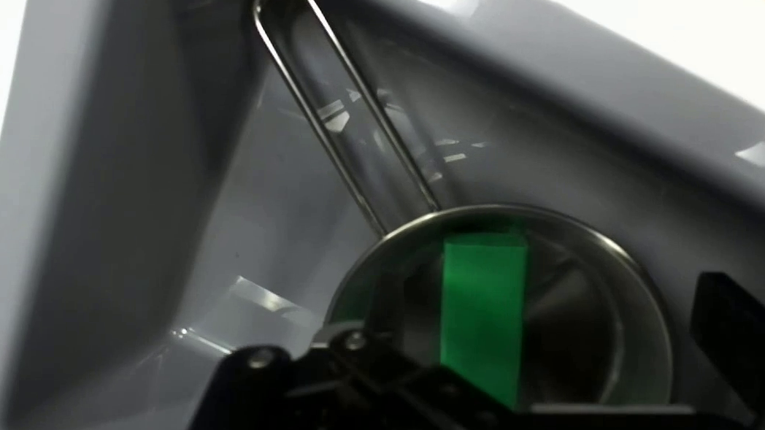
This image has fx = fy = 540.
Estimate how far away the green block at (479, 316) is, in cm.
18.4
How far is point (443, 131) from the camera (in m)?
0.18
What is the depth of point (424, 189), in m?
0.18
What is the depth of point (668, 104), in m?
0.11
